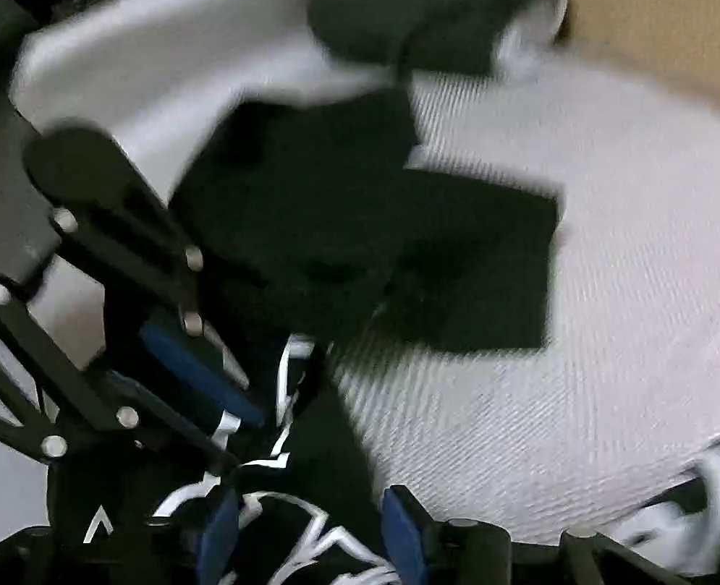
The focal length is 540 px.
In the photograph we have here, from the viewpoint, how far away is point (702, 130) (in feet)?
1.148

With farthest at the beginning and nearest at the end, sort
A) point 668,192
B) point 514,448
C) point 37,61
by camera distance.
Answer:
point 37,61 > point 668,192 > point 514,448

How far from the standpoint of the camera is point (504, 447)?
0.729ft

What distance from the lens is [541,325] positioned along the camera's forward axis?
260 millimetres

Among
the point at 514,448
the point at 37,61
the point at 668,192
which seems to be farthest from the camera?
the point at 37,61

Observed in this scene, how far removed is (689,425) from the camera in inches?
8.19

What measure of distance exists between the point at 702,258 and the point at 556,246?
93mm

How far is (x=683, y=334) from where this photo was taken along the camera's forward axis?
24.3 centimetres

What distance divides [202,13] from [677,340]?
546 millimetres

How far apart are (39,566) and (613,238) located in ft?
1.055

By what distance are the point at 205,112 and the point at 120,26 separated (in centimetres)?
14.0

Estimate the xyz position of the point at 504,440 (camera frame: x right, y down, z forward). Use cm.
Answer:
(6.4, 6.3, 22.5)

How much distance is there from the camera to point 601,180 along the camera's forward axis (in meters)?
0.341

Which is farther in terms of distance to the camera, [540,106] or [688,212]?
[540,106]

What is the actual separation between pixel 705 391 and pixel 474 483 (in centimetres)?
12.4

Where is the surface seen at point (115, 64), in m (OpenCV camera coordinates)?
(-0.247, -0.248, 0.489)

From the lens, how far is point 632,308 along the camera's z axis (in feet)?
0.861

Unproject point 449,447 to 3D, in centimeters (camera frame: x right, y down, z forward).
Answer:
(4.0, 6.7, 22.8)

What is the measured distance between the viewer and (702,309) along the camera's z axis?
0.249 metres

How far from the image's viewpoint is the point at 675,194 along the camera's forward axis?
314 millimetres

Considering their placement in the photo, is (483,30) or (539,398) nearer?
(539,398)

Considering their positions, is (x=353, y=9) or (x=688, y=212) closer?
(x=688, y=212)

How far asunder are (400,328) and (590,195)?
0.543 ft
